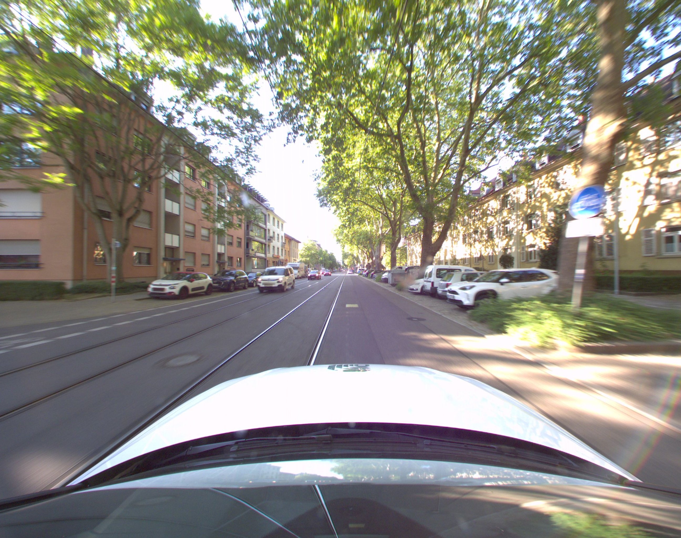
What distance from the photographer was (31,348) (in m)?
5.03

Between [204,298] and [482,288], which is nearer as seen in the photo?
[482,288]

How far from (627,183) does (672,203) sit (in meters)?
2.80

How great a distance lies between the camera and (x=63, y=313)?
369 inches

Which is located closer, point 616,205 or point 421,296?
point 421,296

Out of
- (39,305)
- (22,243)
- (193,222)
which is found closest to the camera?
(39,305)

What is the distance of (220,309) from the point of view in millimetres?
9765

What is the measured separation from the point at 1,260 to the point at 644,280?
35.0m

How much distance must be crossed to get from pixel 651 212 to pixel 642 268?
14.0 feet

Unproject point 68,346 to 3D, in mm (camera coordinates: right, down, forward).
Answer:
(-5648, 1588, 5195)

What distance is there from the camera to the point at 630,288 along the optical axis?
1260 centimetres

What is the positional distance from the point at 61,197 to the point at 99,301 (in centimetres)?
766

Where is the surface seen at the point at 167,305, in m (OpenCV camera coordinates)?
(-8.19, 1.73, 11.75)

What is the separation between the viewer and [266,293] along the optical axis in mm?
16351

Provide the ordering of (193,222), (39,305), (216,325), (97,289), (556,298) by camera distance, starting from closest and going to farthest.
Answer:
(556,298)
(216,325)
(39,305)
(97,289)
(193,222)

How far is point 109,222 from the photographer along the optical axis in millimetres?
16804

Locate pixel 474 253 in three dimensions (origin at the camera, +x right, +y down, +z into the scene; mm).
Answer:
(17876, -1884, 35224)

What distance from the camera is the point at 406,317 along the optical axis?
326 inches

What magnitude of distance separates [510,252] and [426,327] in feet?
85.8

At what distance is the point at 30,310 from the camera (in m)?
9.79

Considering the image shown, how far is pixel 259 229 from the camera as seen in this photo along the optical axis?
49476mm

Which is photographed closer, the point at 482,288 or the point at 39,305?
the point at 482,288

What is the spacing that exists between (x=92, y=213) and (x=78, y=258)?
3195 millimetres
